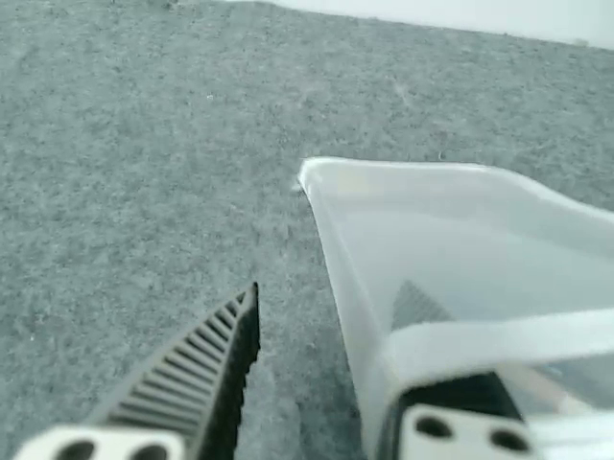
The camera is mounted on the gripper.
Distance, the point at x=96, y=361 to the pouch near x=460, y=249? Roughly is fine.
~20 cm
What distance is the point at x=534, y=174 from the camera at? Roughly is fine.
~32 cm
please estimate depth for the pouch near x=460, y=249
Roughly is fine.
~24 cm
